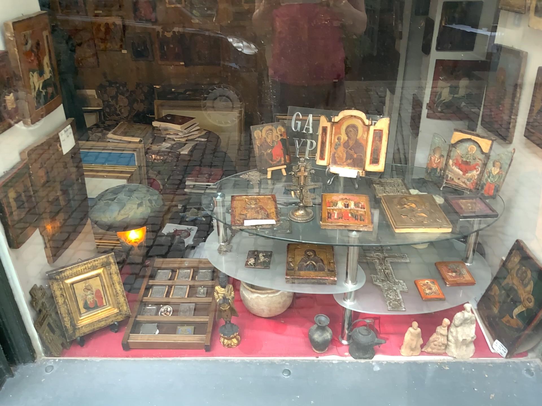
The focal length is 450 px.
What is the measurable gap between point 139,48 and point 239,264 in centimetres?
74

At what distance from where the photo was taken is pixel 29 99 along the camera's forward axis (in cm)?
113

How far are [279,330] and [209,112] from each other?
77cm

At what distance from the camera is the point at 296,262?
137 centimetres

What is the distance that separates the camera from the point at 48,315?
132cm

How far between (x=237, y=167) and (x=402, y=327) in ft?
2.60

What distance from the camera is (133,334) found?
1405 mm

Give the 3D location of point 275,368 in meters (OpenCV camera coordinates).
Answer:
(0.02, 0.46, 1.26)

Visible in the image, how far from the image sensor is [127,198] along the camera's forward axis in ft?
4.76

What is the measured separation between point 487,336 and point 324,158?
2.61 feet

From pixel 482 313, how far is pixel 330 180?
2.09 feet

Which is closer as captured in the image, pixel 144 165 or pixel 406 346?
pixel 144 165

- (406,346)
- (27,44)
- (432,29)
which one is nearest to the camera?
(432,29)

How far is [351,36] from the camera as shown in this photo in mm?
878

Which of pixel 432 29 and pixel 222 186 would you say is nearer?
pixel 432 29

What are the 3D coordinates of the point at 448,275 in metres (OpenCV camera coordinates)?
(0.55, 0.22, 1.37)

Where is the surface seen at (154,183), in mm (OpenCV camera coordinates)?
(-265, -46, 1068)

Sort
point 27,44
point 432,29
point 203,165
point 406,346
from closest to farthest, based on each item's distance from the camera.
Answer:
1. point 432,29
2. point 203,165
3. point 27,44
4. point 406,346

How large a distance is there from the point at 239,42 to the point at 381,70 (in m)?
0.29

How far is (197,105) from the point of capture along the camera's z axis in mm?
952

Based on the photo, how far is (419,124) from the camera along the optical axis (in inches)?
38.3

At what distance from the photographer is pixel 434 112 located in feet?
3.17

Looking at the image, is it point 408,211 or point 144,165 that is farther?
point 408,211
